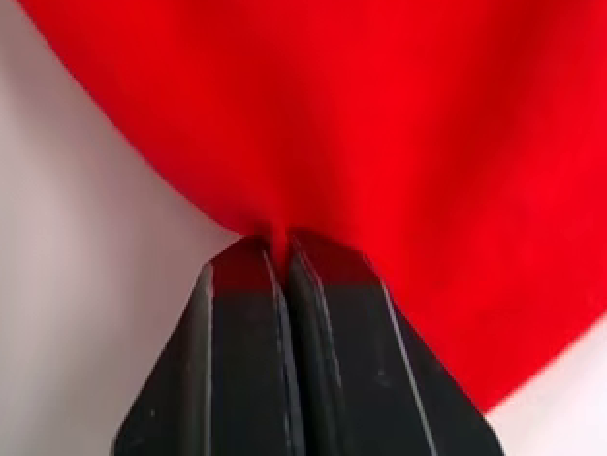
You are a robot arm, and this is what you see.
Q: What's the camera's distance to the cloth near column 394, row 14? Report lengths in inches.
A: 5.2 in
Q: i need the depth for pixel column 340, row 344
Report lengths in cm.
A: 6.9 cm
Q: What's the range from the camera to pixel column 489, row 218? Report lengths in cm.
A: 11.6 cm
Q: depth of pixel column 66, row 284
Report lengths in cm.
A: 10.8 cm
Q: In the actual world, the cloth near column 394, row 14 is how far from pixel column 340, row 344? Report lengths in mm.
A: 79 mm
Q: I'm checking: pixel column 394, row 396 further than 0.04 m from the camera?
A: Yes
